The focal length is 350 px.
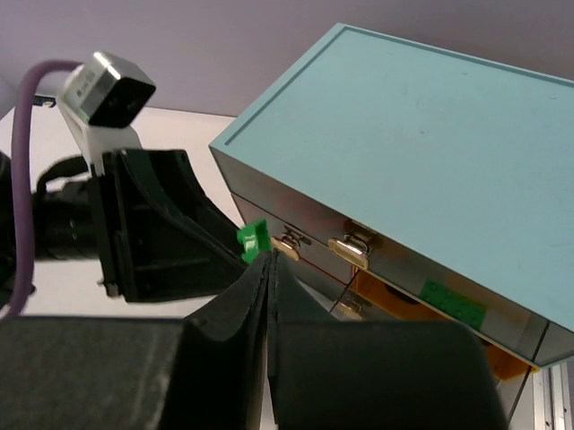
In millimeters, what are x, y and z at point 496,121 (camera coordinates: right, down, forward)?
(184, -87, 305)

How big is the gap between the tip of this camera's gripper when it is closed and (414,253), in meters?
0.143

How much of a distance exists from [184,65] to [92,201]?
502 millimetres

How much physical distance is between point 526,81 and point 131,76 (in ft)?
1.124

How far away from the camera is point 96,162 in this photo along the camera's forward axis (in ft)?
0.719

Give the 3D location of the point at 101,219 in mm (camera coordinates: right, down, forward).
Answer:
(-117, -1, 221)

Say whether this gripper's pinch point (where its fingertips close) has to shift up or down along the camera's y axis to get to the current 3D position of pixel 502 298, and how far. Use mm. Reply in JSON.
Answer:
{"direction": "down", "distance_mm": 35}

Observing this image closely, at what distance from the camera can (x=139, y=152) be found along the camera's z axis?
0.222m

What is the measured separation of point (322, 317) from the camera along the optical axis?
0.265 feet

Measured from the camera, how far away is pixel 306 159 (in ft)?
1.025

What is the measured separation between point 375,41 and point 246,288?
0.382 meters

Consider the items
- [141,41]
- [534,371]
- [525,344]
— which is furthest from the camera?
[141,41]

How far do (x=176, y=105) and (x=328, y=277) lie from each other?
1.727 ft

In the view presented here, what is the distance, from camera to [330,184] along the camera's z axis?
293 mm

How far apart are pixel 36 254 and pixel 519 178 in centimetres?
36.9

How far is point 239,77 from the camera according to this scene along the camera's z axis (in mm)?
622

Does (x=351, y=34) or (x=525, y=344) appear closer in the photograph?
(x=525, y=344)

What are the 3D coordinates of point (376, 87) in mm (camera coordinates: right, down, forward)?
(89, -133, 351)

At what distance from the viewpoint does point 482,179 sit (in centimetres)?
27.5

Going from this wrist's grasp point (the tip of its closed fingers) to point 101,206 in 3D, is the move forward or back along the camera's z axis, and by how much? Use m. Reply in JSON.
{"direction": "forward", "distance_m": 0.070}

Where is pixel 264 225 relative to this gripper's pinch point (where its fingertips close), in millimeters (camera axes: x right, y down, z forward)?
(-10, -13, 92)

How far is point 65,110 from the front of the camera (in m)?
0.214

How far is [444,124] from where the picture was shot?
31.2 cm

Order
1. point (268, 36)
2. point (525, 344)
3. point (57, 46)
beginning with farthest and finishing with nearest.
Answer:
point (57, 46), point (268, 36), point (525, 344)

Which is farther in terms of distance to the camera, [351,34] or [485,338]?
[351,34]

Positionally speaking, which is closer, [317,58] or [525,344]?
[525,344]

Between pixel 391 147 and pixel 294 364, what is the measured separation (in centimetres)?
30.0
